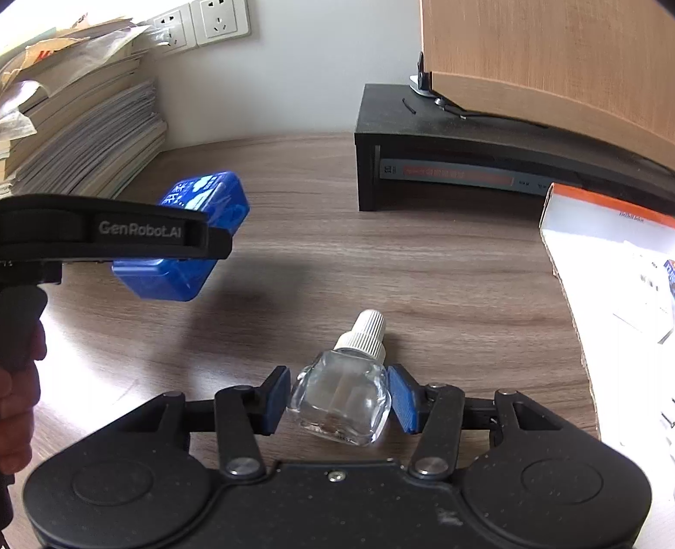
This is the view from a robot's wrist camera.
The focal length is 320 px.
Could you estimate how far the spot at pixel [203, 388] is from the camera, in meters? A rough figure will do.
About 0.19 meters
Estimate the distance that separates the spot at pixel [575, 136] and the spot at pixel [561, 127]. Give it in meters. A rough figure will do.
About 0.05 meters
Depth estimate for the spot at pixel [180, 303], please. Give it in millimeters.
About 237 millimeters
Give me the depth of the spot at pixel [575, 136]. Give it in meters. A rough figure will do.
About 0.26 meters
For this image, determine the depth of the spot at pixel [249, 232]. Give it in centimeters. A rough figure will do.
About 29 centimeters
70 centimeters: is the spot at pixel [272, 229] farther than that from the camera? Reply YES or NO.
NO
